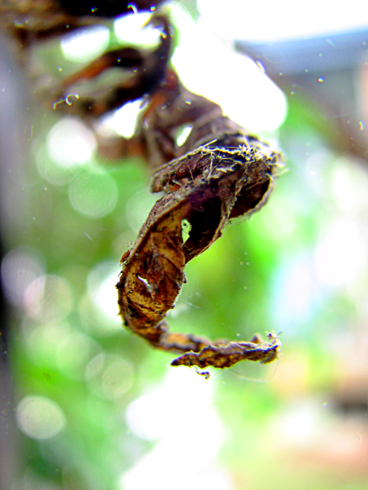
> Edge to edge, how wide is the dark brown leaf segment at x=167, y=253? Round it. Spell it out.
three centimetres
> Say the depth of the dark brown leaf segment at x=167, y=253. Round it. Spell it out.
seven centimetres
